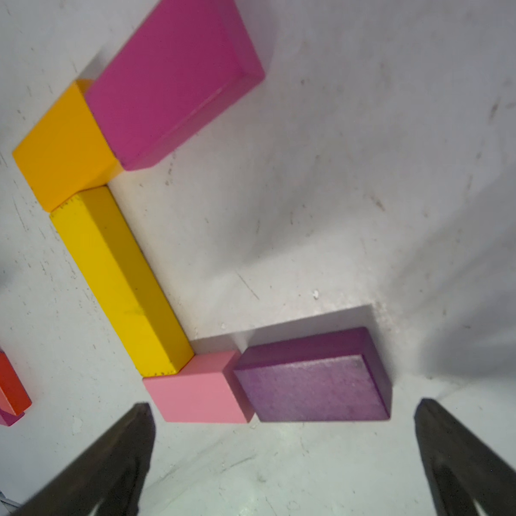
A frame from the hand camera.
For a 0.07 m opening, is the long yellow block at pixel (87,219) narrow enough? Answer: Yes.
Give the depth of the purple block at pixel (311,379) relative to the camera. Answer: The camera is 11.1 cm from the purple block at pixel (311,379).
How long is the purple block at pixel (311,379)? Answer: I make the purple block at pixel (311,379) about 6.0 cm.
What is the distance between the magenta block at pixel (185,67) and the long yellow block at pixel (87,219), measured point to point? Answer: My estimate is 8.0 cm.
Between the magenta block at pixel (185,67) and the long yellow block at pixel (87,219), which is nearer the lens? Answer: I'd say the magenta block.
